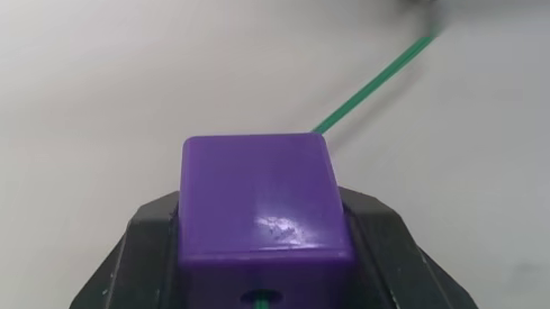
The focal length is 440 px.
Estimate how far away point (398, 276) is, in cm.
6.2
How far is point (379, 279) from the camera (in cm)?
6.3
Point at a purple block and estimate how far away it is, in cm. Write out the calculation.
Position in the image: (262, 225)
Endpoints: (180, 235), (347, 232)
Size in pixels = √((347 - 180)² + (235 - 232)²) = 167 px
Real size ≈ 2.8 cm
Distance from the camera = focal length × real size / size in pixels = 440 × 2.8 / 167 = 7.4 cm
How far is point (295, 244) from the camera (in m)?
0.072
